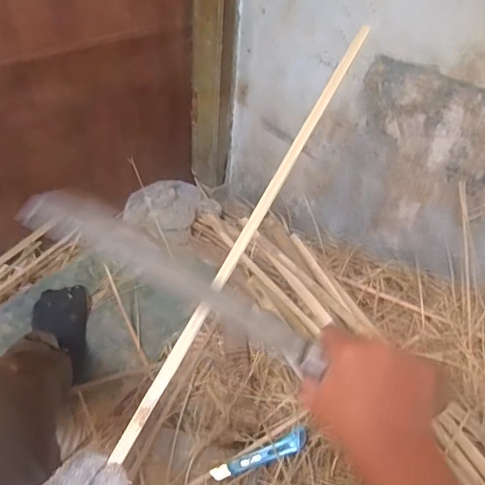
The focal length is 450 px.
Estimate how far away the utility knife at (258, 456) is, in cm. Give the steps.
Opposite edges: (214, 480), (307, 434)
Real span across the view ≈ 17.5 cm
Span in the image = √((307 - 214)² + (480 - 434)²) = 104 px
Distance from the camera = focal length · real span / span in the image = 450 · 17.5 / 104 = 75.7 cm
